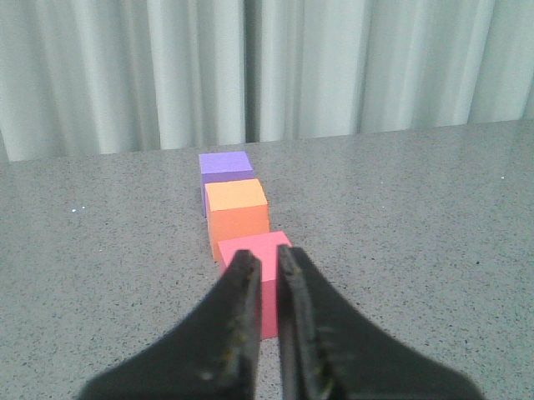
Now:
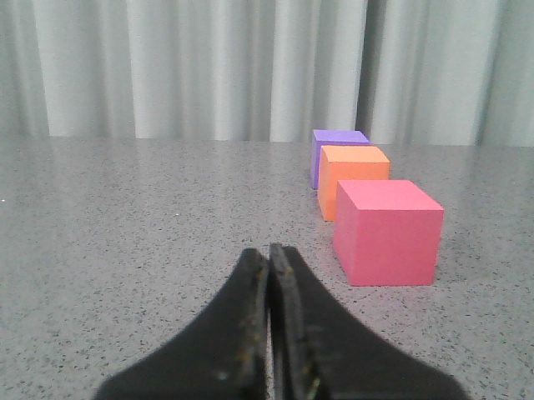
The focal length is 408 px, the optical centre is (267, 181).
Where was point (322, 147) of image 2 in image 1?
[206, 187]
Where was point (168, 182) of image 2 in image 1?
[50, 229]
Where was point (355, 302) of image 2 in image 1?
hidden
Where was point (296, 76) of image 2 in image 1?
[179, 81]
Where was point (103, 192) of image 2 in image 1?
out of view
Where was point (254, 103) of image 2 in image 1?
[139, 110]
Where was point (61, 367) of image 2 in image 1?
out of view
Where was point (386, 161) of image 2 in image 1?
[265, 202]
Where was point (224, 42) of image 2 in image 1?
[94, 53]
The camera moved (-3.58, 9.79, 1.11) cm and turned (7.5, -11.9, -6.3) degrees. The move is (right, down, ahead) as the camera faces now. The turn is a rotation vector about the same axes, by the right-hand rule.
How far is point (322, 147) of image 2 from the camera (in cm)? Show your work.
Same point in image 1: (206, 187)
Lens distortion: small
With the camera's turn undone = (206, 187) rotated by (-7.5, 11.9, 6.3) degrees = (288, 239)
Parallax in y = 239 - 147 = 92 px
Pixels from centre = 239 - 181 = 58 px
Depth = (focal length × move down - pixels from centre × move ahead) / parallax = (408 × 9.79 - 58 × 1.11) / 92 = (3994.32 - 64.38) / 92 = 3929.94 / 92 = 42.7 cm
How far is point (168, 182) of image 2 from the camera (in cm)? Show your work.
Same point in image 1: (50, 229)
Lens distortion: small
With the camera's turn undone = (50, 229) rotated by (-7.5, 11.9, 6.3) degrees = (140, 260)
Parallax in y = 260 - 182 = 78 px
Pixels from centre = 260 - 181 = 79 px
Depth = (focal length × move down - pixels from centre × move ahead) / parallax = (408 × 9.79 - 79 × 1.11) / 78 = (3994.32 - 87.69) / 78 = 3906.63 / 78 = 50.1 cm
